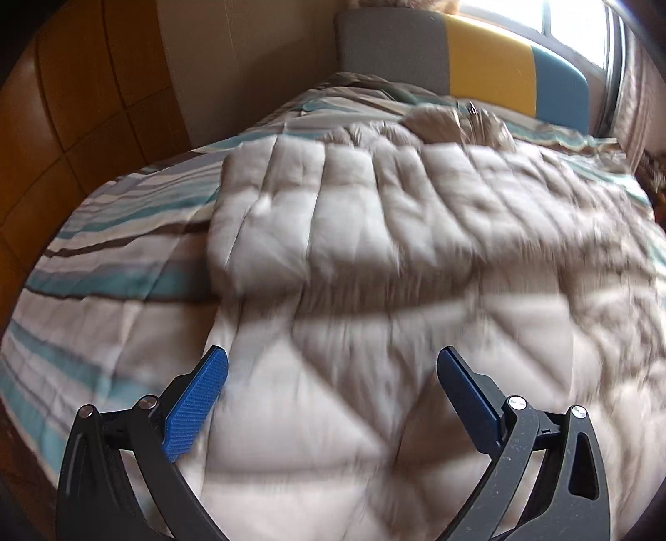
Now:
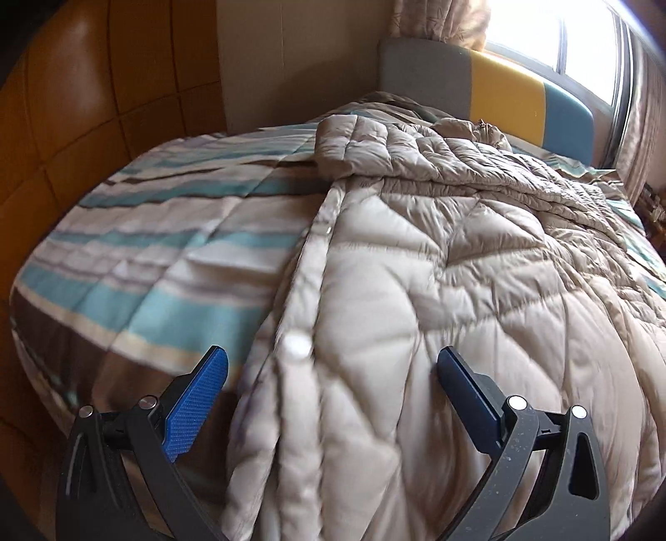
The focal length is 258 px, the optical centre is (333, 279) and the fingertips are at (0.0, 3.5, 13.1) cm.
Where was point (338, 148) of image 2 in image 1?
[230, 226]
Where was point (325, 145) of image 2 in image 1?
[219, 215]
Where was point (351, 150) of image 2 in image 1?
[245, 236]
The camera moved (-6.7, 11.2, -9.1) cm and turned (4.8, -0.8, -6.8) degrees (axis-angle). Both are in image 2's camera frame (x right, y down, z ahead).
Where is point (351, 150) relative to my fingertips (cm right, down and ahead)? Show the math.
Same point in image 1: (245, 236)
Lens distortion: too large to triangulate
Depth: about 24.2 cm
Right of the camera: about 1.9 cm
Down from the camera: about -13.2 cm
From the fingertips = (right, down, depth) - fingertips = (1.9, -13.2, 24.2) - (0.0, 3.5, 13.1) = (1.9, -16.7, 11.1) cm
Would closing now pinch that exact spot? no
